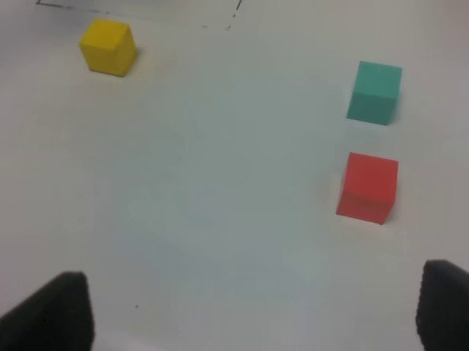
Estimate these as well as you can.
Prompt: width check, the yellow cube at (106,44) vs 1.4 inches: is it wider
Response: Yes

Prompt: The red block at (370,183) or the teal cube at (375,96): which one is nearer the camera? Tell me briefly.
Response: Looks like the red block.

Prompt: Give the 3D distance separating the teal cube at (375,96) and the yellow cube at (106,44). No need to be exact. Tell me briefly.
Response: Approximately 11 inches.

